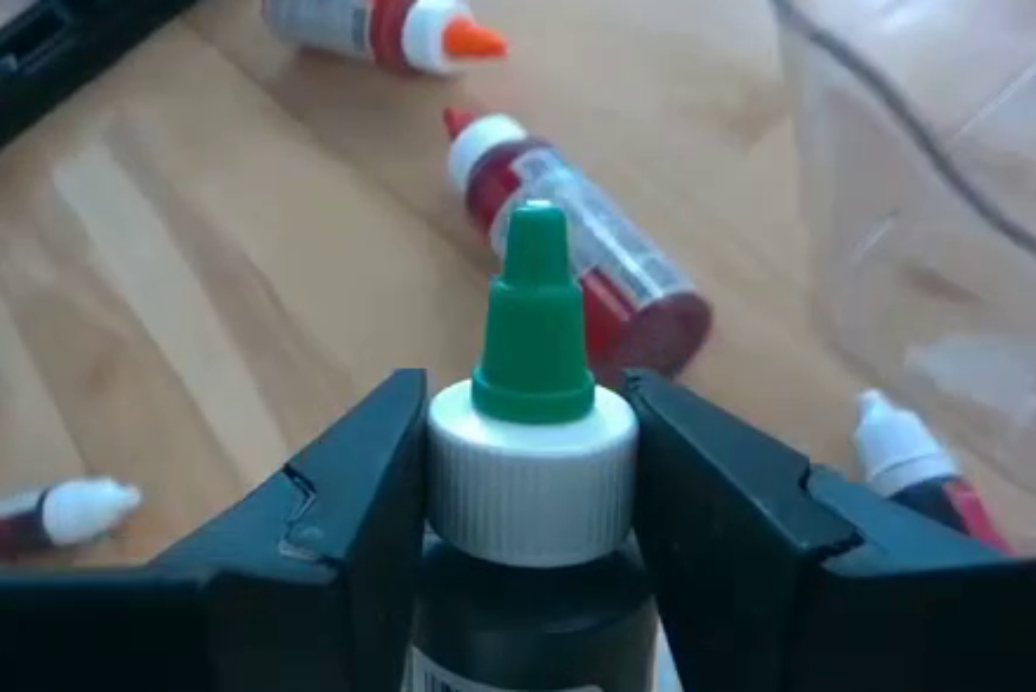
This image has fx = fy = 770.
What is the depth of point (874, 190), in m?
0.219
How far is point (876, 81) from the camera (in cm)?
24.0
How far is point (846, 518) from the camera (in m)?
0.065
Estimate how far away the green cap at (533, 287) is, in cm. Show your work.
True size: about 2.6 cm
Opposite edges: (533, 201), (533, 421)
Size in pixels = 421 - 201 = 220 px
Distance = focal length * true size / size in pixels = 770 * 2.6 / 220 = 9.1 cm
